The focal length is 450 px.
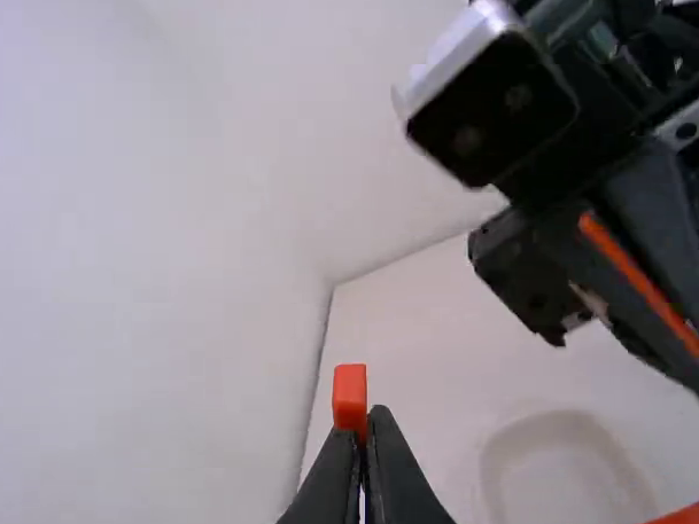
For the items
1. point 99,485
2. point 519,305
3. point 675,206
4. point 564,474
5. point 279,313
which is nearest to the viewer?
point 675,206

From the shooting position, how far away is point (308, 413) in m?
0.730

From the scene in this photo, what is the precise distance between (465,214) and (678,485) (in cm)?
65.4

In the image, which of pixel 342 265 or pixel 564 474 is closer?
pixel 564 474

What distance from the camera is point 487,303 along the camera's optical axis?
73.1 centimetres

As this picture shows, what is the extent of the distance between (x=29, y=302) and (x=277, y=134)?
599 mm

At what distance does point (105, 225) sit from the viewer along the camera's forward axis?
0.524 metres

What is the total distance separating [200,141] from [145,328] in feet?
1.373

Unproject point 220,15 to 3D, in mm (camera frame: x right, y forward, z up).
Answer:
(-231, 815, 444)

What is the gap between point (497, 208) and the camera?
0.945 meters

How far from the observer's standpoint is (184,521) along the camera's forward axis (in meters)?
0.440

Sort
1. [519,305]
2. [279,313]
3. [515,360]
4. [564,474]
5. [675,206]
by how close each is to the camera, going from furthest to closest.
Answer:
[279,313]
[515,360]
[564,474]
[519,305]
[675,206]

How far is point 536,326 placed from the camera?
7.09 inches

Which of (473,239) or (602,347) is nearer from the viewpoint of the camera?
(473,239)

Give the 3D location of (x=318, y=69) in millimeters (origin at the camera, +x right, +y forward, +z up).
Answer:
(-57, 845, 361)

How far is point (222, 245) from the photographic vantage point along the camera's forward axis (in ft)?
2.373

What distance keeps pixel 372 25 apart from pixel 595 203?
780 mm

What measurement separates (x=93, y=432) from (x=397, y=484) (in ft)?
1.411

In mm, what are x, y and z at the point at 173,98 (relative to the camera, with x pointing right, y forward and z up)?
(-305, 788, 285)

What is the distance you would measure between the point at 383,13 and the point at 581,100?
0.752m

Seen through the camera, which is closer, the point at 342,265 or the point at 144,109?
the point at 144,109

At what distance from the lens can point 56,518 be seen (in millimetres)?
345

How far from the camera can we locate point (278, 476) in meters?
0.595
